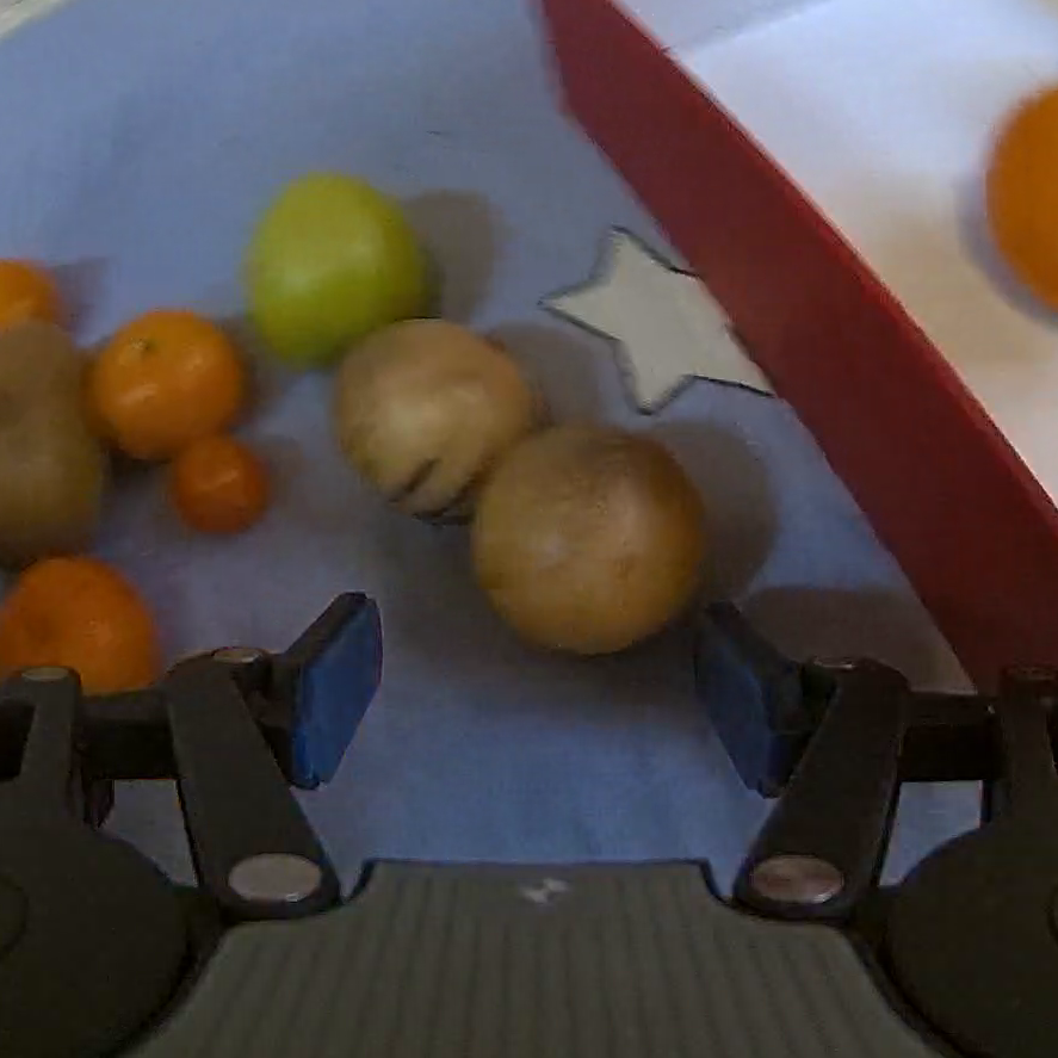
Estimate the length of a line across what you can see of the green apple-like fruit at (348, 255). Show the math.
Real span ≈ 4.5 cm
Edge pixels: (244, 304), (414, 225)
Span in pixels = √((414 - 244)² + (304 - 225)²) = 187 px
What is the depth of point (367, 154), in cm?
25.4
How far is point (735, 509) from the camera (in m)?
0.182
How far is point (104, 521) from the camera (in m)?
0.206
